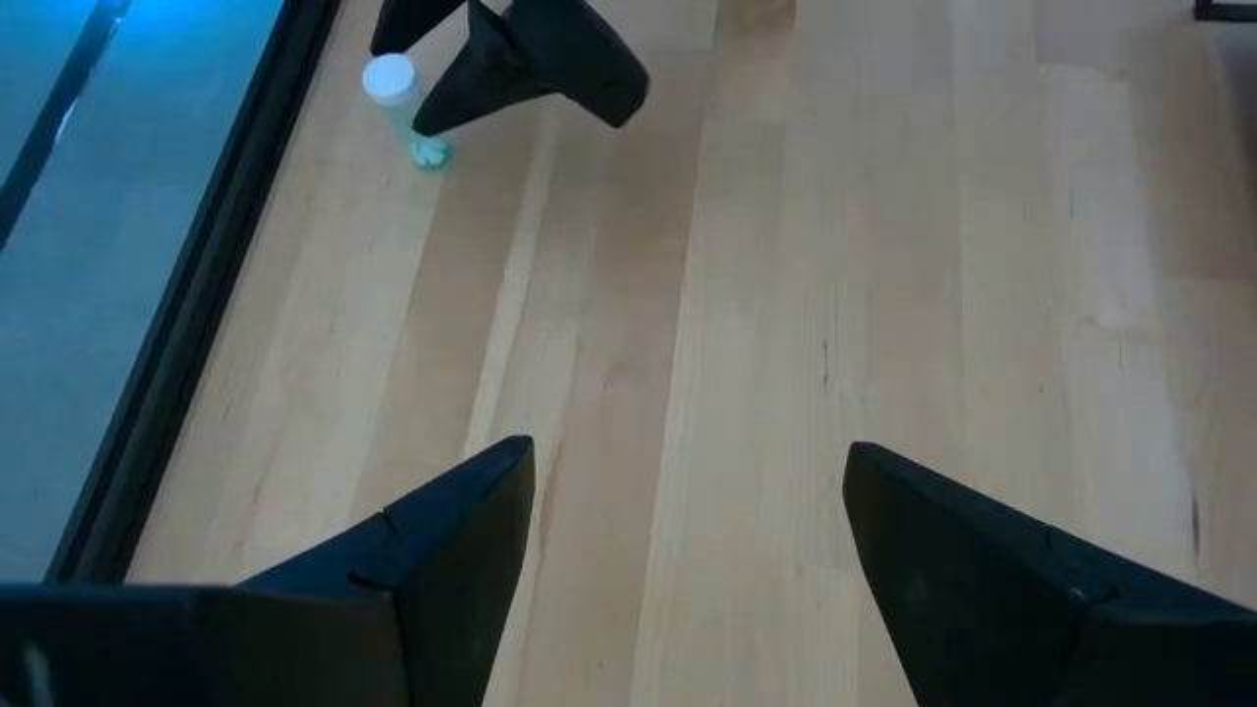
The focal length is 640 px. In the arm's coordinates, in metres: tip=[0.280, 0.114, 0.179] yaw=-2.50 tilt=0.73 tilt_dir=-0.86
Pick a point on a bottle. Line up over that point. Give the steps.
Bottle: at (397, 103)
Spot straight below the gripper: (682, 561)
Offset right in the picture ≈ -0.135 m
Offset up in the picture ≈ 0.209 m
Picture right, in the arm's axes = (cos(yaw), sin(yaw)) = (cos(-2.50), sin(-2.50)) = (-0.801, -0.598)
Picture up, in the arm's axes = (-sin(yaw), cos(yaw)) = (0.598, -0.801)
Move = offset right · picture right + offset up · picture up = -0.135 · (-0.801, -0.598) + 0.209 · (0.598, -0.801) = (0.233, -0.087) m
Target = tip + move = (0.280, 0.114) + (0.233, -0.087) = (0.513, 0.027) m
Distance to move = √(0.233² + (-0.087)²) = 0.249 m
Already lined up (within 0.02 m)? 0.249 ≥ 0.02, so no
